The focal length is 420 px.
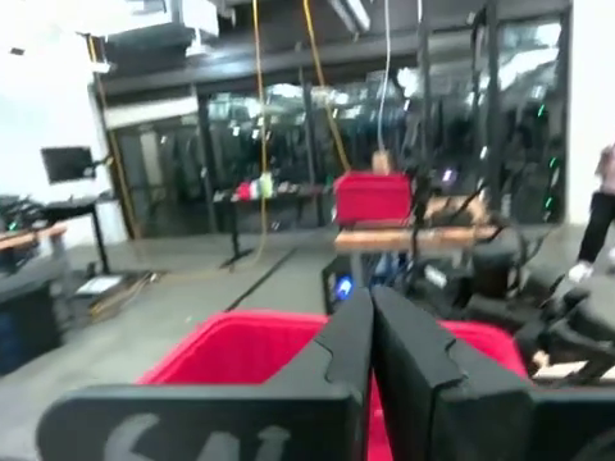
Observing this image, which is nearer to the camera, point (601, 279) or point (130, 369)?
point (130, 369)

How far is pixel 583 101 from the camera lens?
3.92 meters

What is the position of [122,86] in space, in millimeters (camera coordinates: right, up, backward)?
(-2336, 1828, -5416)

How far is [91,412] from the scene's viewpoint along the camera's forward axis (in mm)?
36

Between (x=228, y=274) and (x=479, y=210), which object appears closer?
(x=479, y=210)

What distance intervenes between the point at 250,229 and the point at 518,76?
353.3 centimetres

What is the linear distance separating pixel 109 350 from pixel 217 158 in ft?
9.76

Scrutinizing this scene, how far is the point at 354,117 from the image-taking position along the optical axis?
15.710ft

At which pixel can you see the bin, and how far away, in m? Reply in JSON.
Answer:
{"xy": [231, 352], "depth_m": 0.653}

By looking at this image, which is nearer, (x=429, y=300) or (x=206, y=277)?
(x=429, y=300)

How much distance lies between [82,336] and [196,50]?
3492 mm

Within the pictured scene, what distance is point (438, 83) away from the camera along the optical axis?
4413 mm

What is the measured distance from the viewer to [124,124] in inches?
217.43

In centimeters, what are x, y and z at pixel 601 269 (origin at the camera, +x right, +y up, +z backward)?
(242.9, -32.2, -323.8)

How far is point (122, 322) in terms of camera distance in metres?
3.42

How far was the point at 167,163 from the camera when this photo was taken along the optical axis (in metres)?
5.53

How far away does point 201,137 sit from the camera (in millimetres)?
5327

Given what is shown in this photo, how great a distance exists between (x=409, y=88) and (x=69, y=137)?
3.93m
